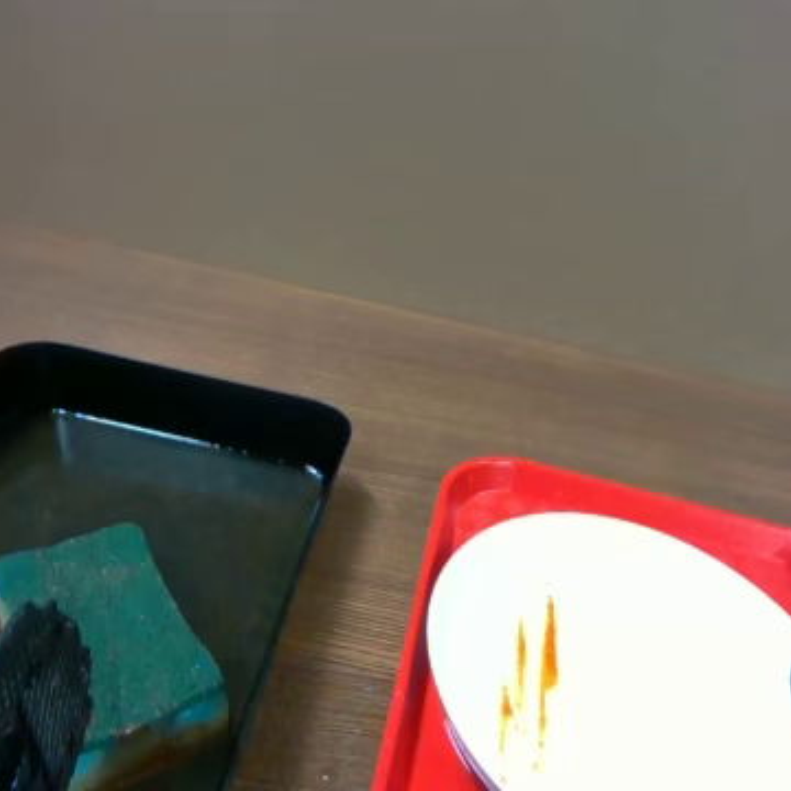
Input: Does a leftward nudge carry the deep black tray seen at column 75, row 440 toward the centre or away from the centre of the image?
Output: away from the centre
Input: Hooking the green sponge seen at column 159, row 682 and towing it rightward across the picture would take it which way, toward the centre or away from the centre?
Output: toward the centre
